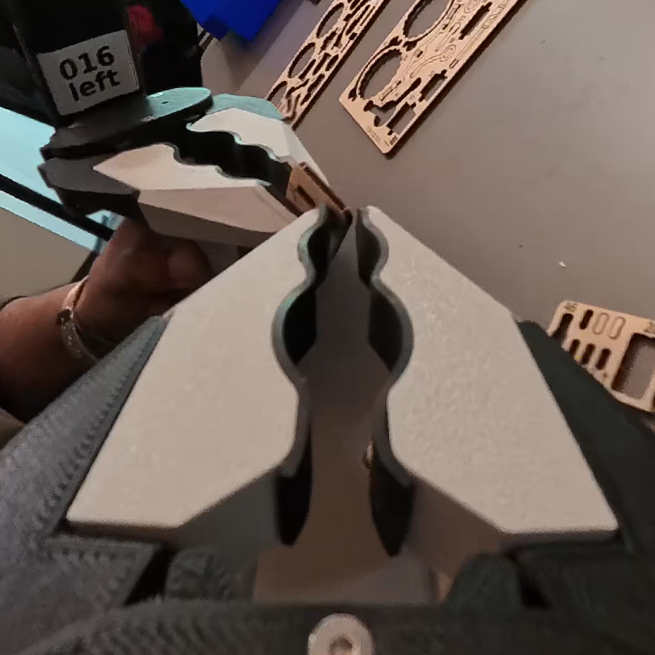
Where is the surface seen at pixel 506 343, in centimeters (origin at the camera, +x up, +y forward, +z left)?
(-0.2, 9.0, -2.9)

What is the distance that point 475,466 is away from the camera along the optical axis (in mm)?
73

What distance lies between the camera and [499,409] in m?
0.080

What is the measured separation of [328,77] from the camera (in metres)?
0.365

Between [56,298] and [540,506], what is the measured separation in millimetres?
363

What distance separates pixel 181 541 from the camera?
0.220 feet

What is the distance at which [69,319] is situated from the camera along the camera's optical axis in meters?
0.309

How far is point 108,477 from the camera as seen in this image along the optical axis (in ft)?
0.239

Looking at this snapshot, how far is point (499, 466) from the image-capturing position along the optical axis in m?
0.073

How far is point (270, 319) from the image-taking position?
95 mm

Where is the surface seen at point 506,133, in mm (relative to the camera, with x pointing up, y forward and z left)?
(77, 212, -71)

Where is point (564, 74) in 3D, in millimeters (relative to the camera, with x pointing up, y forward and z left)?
(96, 199, -89)

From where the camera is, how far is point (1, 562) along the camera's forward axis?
6.5 centimetres
